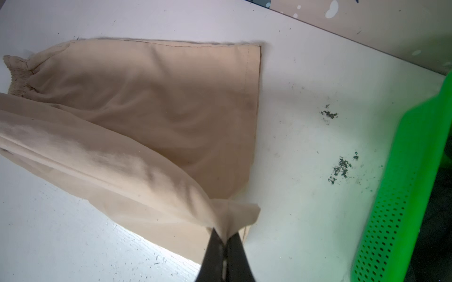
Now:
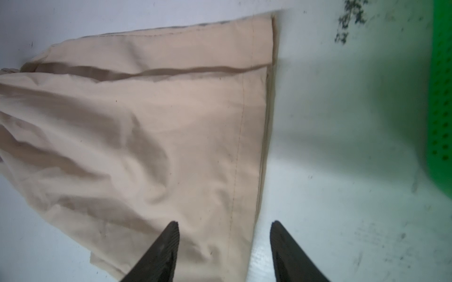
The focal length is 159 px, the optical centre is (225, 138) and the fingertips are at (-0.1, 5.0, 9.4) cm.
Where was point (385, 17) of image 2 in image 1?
[356, 180]
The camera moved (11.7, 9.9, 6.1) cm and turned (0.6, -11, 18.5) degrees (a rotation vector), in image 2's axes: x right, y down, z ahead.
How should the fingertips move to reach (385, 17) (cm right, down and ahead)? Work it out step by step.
Same point in image 1: (356, 180)
Lens distortion: small, but non-square pixels can throw off triangulation
Estimated depth ≈ 15.4 cm
Right of the camera ≈ 15.6 cm
Down from the camera ≈ -11.0 cm
Offset = (right, down, depth) - fingertips = (15.6, -11.0, 15.4) - (-0.1, 5.0, 9.4) = (15.7, -16.0, 6.0) cm
Between the fingers? no
